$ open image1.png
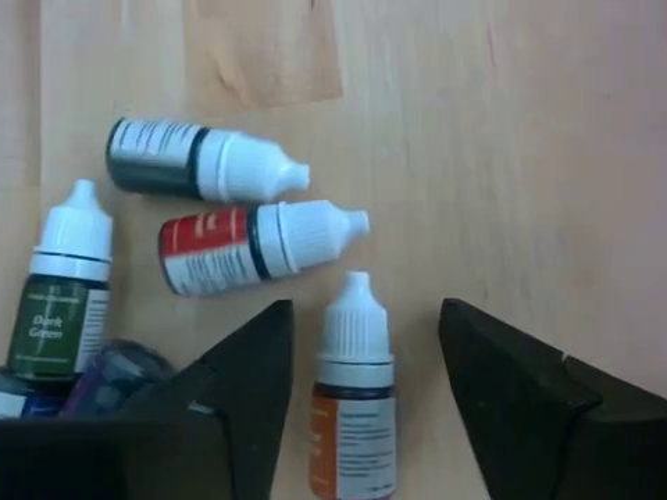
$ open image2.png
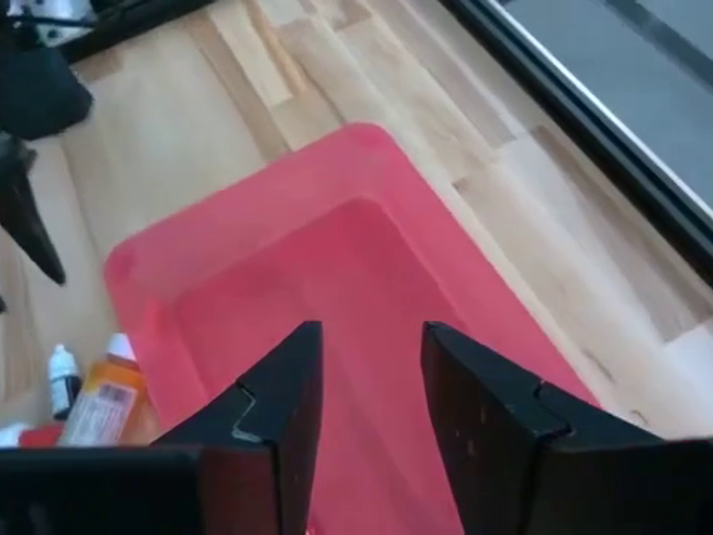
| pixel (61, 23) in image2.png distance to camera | 40.8 cm |
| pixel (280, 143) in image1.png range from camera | 12.0 cm |
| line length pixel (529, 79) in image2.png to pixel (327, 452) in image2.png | 31.1 cm |
